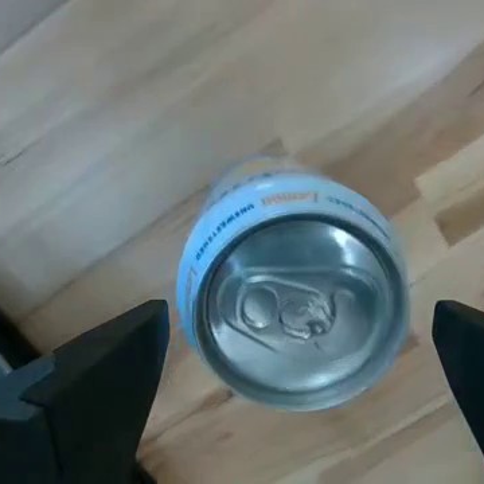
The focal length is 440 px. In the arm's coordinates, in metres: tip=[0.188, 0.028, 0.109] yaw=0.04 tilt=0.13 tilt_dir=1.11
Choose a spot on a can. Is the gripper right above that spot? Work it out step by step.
Can: at (293, 288)
Going straight down, the gripper lands at: (307, 321)
Gap right in the picture ≈ -0.005 m
Gap up in the picture ≈ 0.009 m
Picture right, in the arm's axes = (cos(yaw), sin(yaw)) = (cos(0.04), sin(0.04)) = (0.999, 0.040)
Picture up, in the arm's axes = (-sin(yaw), cos(yaw)) = (-0.040, 0.999)
Move = gap right × picture right + gap up × picture up = -0.005 × (0.999, 0.040) + 0.009 × (-0.040, 0.999) = (-0.005, 0.009) m
New position = tip + move = (0.188, 0.028) + (-0.005, 0.009) = (0.183, 0.037) m
Length of the move = √((-0.005)² + 0.009²) = 0.010 m
Lined up (within 0.02 m)? 0.010 < 0.02, so yes
